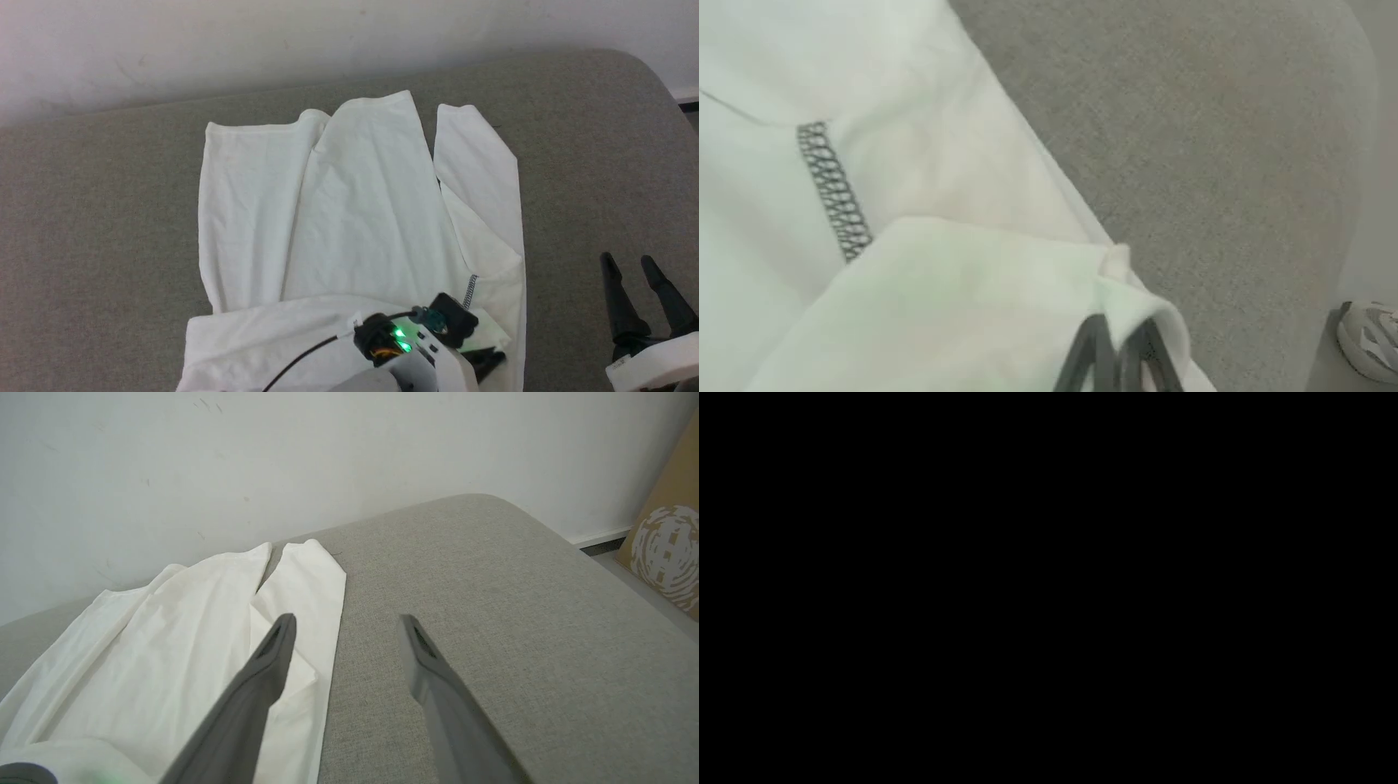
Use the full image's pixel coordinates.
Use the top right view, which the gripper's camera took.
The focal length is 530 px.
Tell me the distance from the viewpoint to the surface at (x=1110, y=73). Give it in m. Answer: 0.219
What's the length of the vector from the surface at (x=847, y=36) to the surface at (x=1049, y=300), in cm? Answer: 10.6
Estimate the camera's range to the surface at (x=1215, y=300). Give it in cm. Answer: 18.1
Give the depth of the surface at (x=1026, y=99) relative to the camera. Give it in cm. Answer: 19.7
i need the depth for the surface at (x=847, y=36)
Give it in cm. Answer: 18.3
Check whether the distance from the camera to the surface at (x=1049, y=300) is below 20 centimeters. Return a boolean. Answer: true
